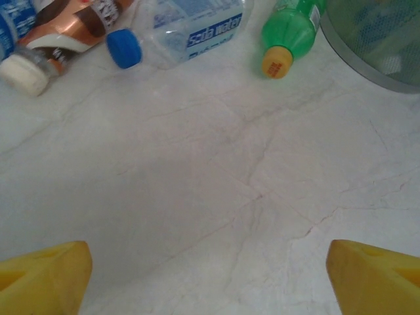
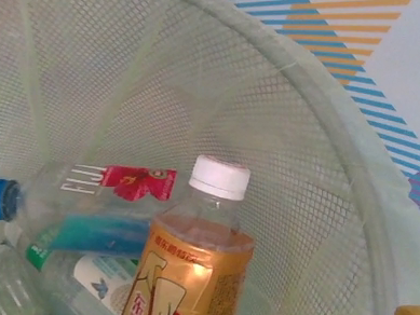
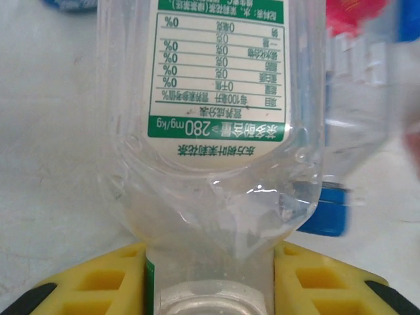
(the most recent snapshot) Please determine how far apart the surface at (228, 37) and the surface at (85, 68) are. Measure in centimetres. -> ~10.7 centimetres
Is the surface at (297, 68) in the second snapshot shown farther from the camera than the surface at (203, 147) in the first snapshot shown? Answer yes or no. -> no
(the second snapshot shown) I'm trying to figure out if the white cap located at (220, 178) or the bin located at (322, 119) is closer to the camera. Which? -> the bin
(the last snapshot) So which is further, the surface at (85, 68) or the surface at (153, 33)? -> the surface at (85, 68)
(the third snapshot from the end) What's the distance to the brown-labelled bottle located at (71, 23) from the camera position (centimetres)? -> ~21.7 centimetres
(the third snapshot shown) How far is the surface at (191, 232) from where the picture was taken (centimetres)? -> ~6.8 centimetres
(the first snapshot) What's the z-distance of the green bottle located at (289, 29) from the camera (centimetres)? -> ~27.0 centimetres
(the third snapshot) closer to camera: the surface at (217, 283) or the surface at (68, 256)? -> the surface at (217, 283)
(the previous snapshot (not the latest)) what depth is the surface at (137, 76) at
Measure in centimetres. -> ~23.5 centimetres
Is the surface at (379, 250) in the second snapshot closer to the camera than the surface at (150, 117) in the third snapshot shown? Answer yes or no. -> no
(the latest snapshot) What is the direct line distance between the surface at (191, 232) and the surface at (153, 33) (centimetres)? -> ~5.4 centimetres
